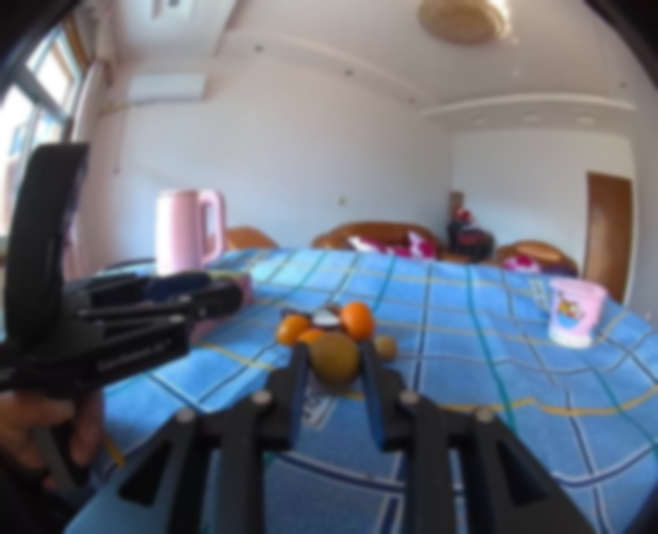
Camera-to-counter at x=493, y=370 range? 20 cm.
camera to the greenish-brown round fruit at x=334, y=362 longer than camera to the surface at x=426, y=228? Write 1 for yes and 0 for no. 0
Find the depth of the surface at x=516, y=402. 14 cm.
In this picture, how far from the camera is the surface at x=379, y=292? 43 cm.
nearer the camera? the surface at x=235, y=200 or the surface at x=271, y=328 The surface at x=271, y=328.
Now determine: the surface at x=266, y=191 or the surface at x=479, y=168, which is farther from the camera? The surface at x=479, y=168.
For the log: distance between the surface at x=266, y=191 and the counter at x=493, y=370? 258 cm.
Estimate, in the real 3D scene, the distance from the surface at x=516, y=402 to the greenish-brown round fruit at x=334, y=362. 16 cm.
